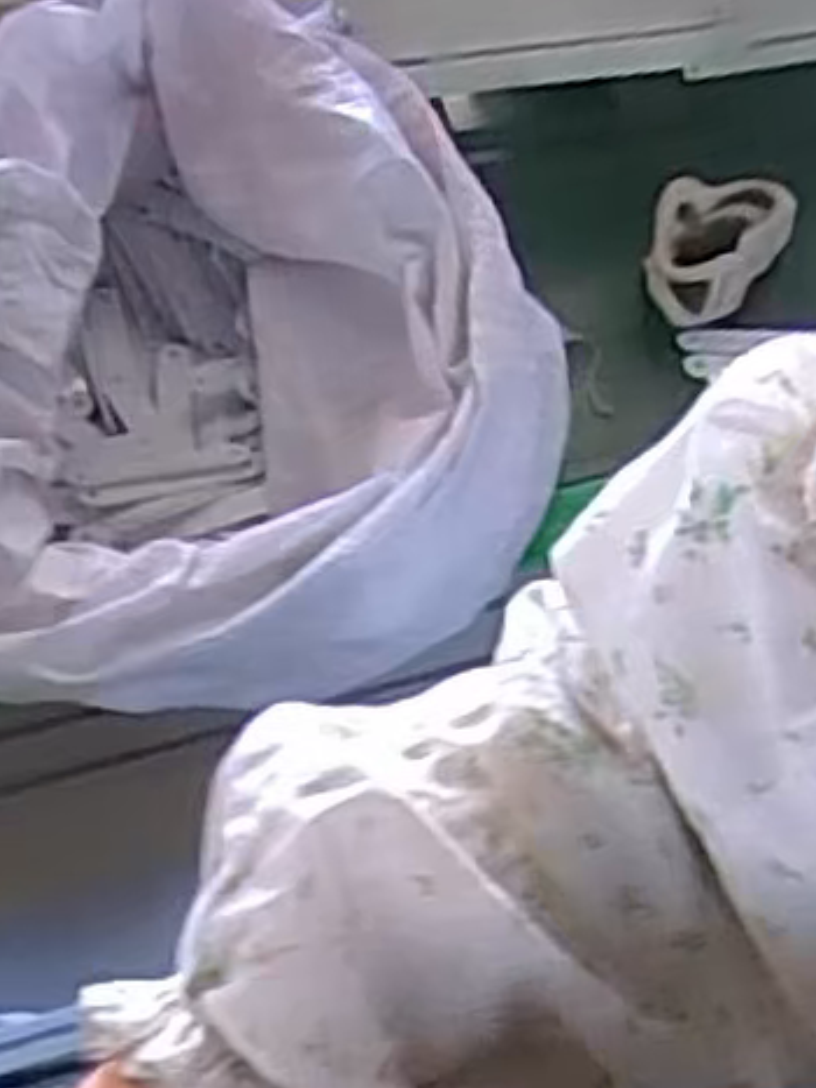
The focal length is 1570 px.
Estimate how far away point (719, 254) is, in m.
0.823
